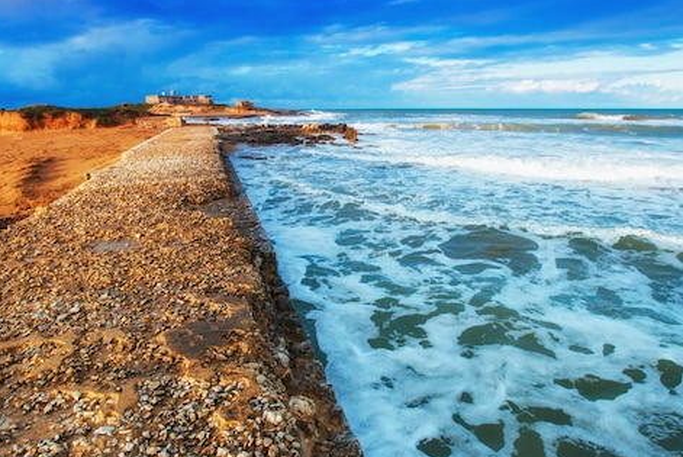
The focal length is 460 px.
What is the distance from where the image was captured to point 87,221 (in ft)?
20.7

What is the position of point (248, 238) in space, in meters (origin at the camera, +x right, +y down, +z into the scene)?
(-1.19, 0.13, 5.85)

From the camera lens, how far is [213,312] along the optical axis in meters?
3.64

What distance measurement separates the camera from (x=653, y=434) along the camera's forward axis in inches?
143

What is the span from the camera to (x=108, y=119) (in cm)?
3830

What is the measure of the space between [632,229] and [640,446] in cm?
631

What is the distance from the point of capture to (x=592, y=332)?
17.0ft

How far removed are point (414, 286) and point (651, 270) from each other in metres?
3.61

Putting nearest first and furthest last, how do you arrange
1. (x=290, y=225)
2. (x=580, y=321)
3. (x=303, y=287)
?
(x=580, y=321) < (x=303, y=287) < (x=290, y=225)

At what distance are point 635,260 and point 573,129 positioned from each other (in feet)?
112

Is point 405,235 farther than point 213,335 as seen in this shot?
Yes

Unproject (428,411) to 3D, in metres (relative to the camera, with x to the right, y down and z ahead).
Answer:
(0.73, 1.53, 3.89)

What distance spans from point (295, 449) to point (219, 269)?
8.13ft

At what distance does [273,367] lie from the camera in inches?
125

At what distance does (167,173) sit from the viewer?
1053 centimetres

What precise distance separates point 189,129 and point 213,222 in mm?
25661

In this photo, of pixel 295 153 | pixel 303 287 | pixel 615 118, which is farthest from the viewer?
pixel 615 118

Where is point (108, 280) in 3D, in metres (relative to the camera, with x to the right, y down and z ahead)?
(-2.17, 0.49, 4.20)

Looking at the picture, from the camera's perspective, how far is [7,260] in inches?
187

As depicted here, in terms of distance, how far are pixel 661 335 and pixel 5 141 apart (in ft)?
102

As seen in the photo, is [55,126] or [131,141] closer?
[131,141]

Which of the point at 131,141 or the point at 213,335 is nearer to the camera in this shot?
the point at 213,335

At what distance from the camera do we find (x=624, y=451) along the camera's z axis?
346 cm
